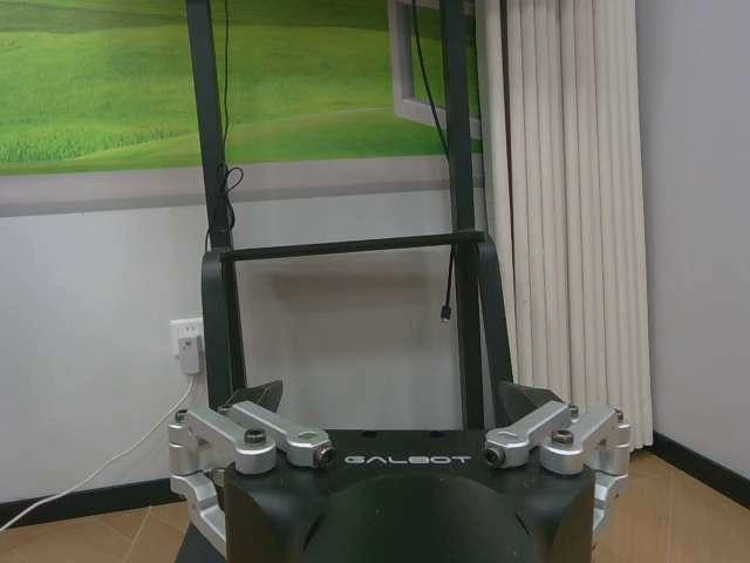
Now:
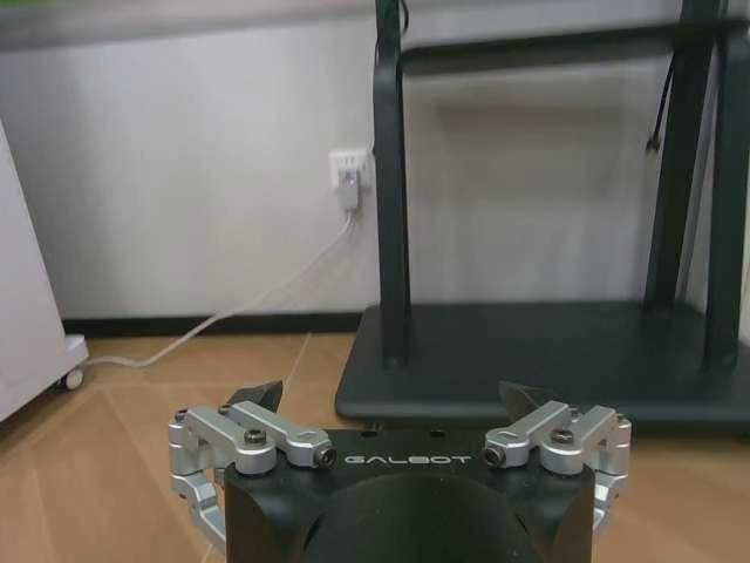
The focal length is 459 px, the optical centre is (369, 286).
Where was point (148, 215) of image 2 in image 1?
out of view
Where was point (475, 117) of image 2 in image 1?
[305, 286]
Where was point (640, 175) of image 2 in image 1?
[447, 327]
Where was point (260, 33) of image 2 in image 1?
[99, 217]
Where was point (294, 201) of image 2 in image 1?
[134, 369]
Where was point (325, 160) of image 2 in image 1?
[164, 329]
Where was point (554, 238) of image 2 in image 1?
[385, 385]
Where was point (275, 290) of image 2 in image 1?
[113, 461]
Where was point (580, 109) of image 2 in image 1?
[392, 277]
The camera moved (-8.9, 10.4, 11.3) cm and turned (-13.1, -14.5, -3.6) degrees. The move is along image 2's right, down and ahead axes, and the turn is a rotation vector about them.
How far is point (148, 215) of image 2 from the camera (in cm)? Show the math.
In image 1: out of view, so can't triangulate
Depth ≈ 108.3 cm
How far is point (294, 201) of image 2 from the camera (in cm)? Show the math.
In image 1: (134, 369)
Lens distortion: small
Corrected for the turn = (134, 369) rotated by (13.1, 14.5, 3.6) degrees = (267, 250)
Parallax in y = 250 − 201 = 49 px
Pixels from centre = 250 − 286 = -36 px
Depth = (focal length × move down − pixels from centre × move ahead) / parallax = (459 × 10.4 − (-36) × 11.3) / 49 = (4773.6 − (-406.8)) / 49 = 5180.4 / 49 = 105.7 cm
